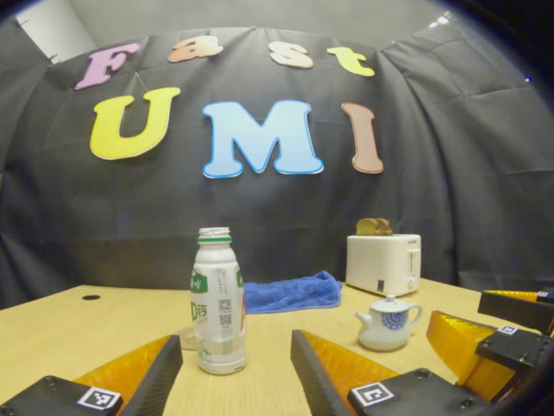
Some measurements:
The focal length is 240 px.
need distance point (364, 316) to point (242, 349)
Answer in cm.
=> 18.6 cm
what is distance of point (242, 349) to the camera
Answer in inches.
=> 9.7 in
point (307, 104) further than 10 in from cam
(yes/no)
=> yes
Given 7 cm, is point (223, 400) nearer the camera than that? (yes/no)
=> no
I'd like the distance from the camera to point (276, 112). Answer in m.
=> 0.755 m
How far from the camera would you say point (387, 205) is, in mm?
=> 816 mm
